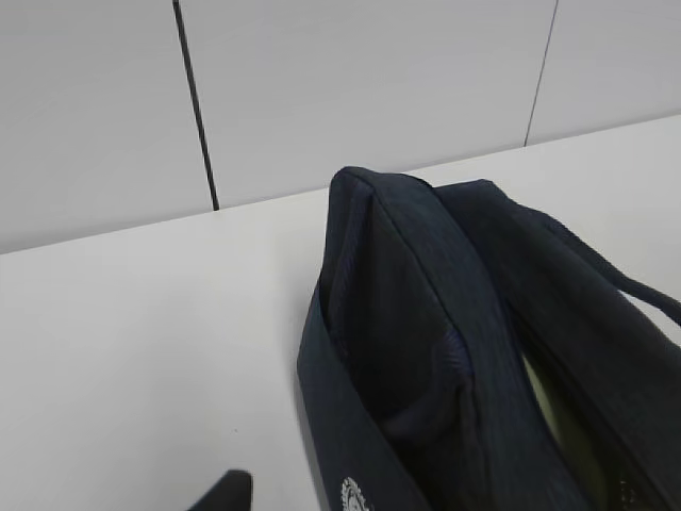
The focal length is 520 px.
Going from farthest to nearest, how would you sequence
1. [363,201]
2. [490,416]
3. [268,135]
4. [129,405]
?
[268,135] > [129,405] > [363,201] > [490,416]

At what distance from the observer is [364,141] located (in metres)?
0.571

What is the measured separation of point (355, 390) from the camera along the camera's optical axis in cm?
26.5

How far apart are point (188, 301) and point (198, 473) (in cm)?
15.4

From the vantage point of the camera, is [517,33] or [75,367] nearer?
[75,367]

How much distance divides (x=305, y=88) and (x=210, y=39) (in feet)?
0.330

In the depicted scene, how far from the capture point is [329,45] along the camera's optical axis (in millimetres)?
491

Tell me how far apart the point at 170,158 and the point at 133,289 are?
0.421 ft

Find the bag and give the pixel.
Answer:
(426, 318)

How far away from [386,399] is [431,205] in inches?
3.75

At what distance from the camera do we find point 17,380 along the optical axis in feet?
1.312

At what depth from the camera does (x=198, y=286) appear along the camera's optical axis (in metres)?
0.472

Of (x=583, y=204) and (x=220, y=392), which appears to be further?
(x=583, y=204)

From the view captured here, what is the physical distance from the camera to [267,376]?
403 mm

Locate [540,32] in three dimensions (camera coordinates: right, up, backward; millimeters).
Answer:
(212, 220, -563)

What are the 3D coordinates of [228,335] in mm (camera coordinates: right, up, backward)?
(-93, -80, -432)

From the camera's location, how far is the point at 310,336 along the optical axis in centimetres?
32.5

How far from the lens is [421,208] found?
0.249 m
